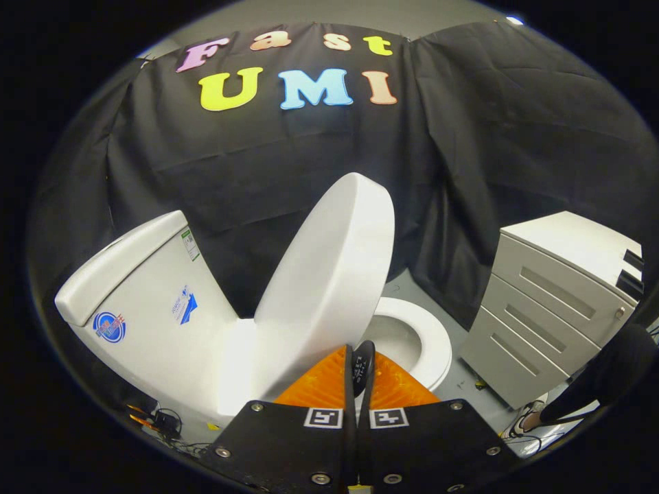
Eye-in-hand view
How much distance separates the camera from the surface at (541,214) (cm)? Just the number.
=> 58.5
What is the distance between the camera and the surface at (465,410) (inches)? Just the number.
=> 2.0
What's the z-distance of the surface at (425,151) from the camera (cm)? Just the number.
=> 104.0
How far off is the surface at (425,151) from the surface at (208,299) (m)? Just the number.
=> 1.220
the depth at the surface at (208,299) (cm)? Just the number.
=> 37.1
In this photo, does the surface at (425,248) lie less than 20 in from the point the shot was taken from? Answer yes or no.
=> No.
